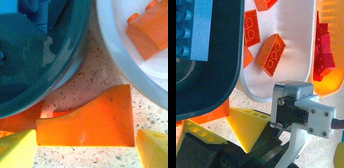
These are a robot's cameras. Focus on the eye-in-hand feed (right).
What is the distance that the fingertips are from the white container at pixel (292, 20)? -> 29.1 centimeters
